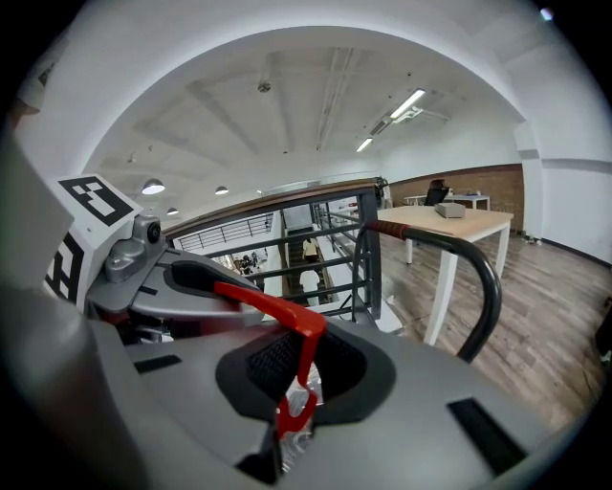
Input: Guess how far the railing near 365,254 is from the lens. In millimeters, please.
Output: I'd say 796 mm.
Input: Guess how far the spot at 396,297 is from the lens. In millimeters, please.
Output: I'd say 1218 mm.
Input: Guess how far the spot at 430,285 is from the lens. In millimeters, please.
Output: I'd say 1203 mm.
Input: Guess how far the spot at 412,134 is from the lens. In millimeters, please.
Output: I'd say 3595 mm.
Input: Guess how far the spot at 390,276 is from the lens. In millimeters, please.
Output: I'd say 1605 mm.
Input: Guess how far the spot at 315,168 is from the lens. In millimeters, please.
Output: I'd say 5918 mm.
